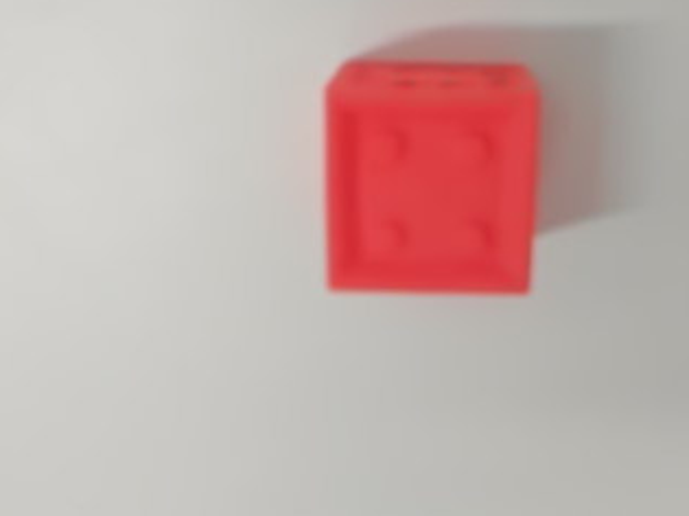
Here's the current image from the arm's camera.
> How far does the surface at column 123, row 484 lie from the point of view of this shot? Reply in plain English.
It's about 36.9cm away.
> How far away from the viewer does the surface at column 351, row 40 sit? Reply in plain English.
32.3cm, roughly.
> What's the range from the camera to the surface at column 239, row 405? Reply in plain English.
Around 35.8cm.
